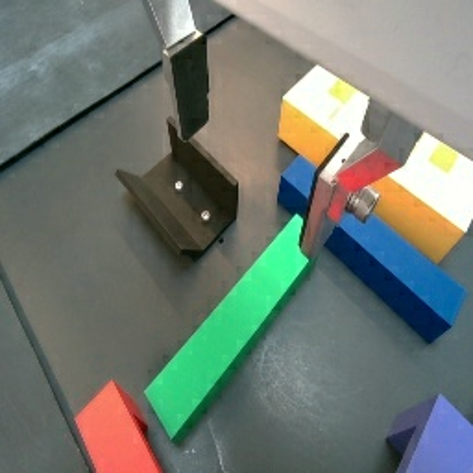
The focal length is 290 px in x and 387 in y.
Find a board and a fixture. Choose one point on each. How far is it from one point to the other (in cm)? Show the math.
Board: pixel (324, 111), depth ≈ 35.9 cm
Fixture: pixel (185, 200), depth ≈ 35.9 cm
Difference across the image ≈ 19.2 cm
Depth difference = 35.9 − 35.9 = 0.0 cm
Straight-line distance = √(difference across the image² + depth difference²) = √(19.2² + 0.0²) = 19.2 cm
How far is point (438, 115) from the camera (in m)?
0.055
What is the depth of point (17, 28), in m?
0.387
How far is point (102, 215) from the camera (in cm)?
35.8
